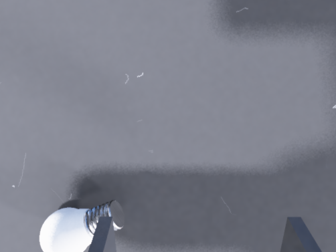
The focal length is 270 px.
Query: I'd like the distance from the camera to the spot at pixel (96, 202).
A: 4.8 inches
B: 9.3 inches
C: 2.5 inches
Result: A
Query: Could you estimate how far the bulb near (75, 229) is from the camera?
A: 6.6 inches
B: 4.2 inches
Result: B
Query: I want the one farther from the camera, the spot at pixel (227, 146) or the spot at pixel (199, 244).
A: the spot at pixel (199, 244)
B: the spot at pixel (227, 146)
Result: A
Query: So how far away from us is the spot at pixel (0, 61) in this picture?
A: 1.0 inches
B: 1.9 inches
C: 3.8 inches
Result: C
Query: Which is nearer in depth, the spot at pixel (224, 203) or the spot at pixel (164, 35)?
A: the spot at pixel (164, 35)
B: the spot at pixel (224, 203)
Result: A
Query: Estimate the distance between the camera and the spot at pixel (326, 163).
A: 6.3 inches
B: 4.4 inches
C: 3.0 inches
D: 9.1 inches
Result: B
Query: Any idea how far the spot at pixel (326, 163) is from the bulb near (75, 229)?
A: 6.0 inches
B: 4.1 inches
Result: B
